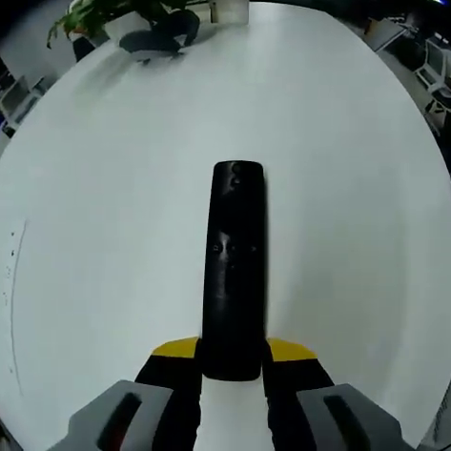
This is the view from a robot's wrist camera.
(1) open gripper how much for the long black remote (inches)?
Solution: 1.4in.
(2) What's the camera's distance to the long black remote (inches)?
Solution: 4.2in.
